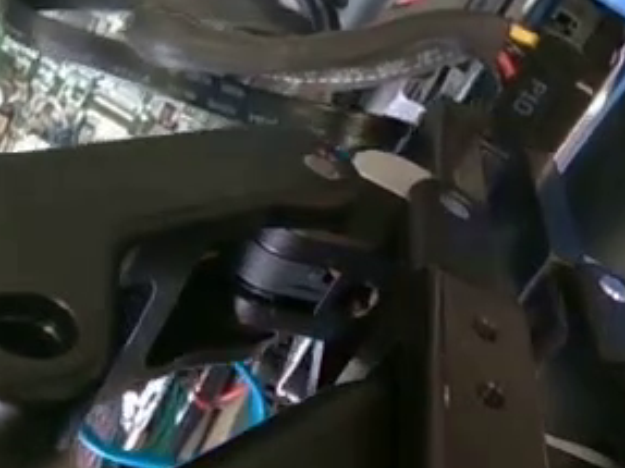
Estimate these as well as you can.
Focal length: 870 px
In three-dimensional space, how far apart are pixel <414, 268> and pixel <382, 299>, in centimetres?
0.9cm.

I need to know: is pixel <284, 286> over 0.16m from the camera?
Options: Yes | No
No

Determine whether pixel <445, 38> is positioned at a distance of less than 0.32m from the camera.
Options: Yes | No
Yes

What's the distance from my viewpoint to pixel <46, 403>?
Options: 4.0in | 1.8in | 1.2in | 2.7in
2.7in

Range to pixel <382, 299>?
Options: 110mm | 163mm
110mm

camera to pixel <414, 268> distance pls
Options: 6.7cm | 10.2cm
10.2cm

